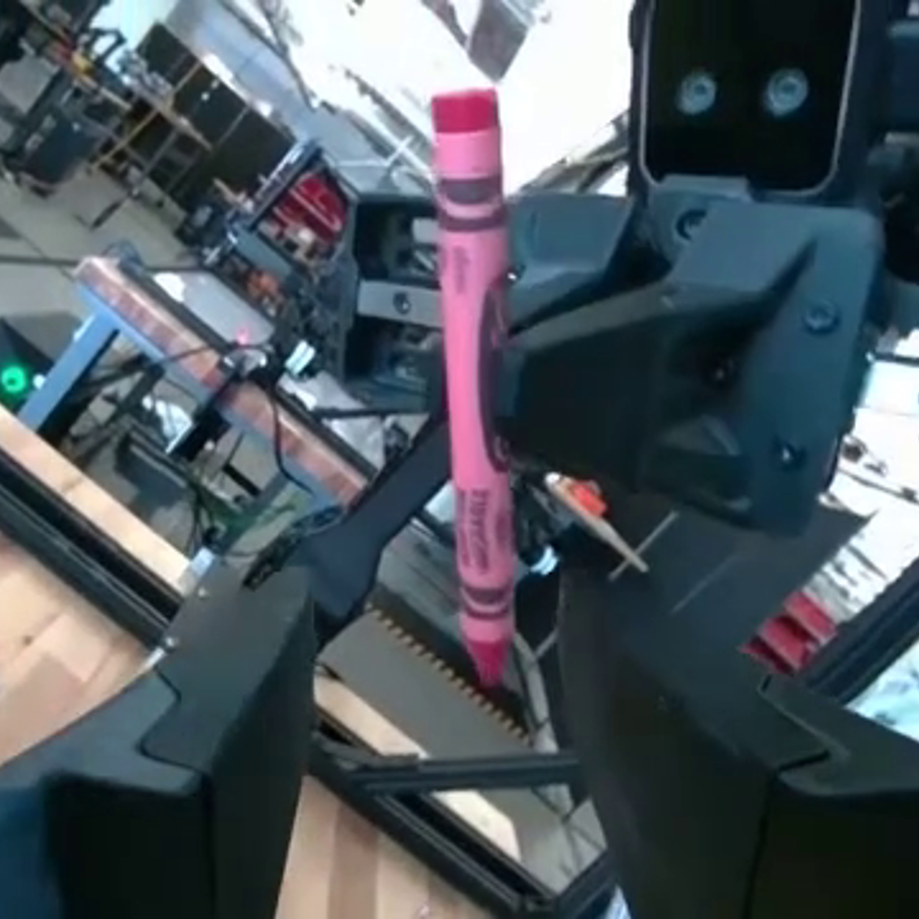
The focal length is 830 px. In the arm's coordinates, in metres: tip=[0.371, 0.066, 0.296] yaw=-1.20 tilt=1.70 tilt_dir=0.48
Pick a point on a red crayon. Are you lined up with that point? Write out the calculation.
Red crayon: at (470, 384)
Going straight down, the gripper lands: below the picture
Offset right in the picture ~ -0.016 m
Offset up in the picture ~ 0.012 m
Picture right, in the arm's axes = (cos(yaw), sin(yaw)) = (cos(-1.20), sin(-1.20)) = (0.362, -0.932)
Picture up, in the arm's axes = (-sin(yaw), cos(yaw)) = (0.932, 0.362)
Move = offset right * picture right + offset up * picture up = -0.016 * (0.362, -0.932) + 0.012 * (0.932, 0.362) = (0.005, 0.019) m
New position = tip + move = (0.371, 0.066) + (0.005, 0.019) = (0.376, 0.085) m
Distance to move = sqrt(0.005**2 + 0.019**2) = 0.01965 m
Lined up (within 0.02 m)? 0.01965 < 0.02, so yes
